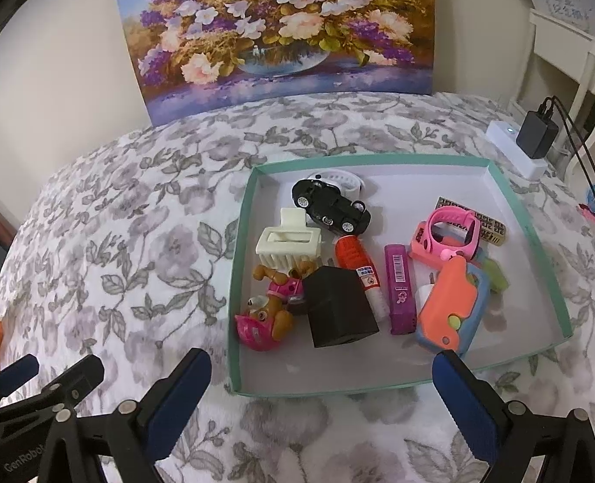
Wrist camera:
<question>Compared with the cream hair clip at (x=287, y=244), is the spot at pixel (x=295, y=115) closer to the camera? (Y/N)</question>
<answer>N</answer>
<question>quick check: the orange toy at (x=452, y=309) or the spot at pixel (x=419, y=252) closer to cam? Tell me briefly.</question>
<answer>It looks like the orange toy at (x=452, y=309) is nearer.</answer>
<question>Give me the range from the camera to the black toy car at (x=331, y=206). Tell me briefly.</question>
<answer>Its depth is about 23.1 cm.</answer>
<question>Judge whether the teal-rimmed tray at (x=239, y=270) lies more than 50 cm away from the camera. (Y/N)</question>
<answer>N</answer>
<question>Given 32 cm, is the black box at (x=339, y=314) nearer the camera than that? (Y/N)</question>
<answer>Y</answer>
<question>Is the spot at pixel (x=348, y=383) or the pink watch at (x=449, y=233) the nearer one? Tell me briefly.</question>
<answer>The spot at pixel (x=348, y=383) is closest.</answer>
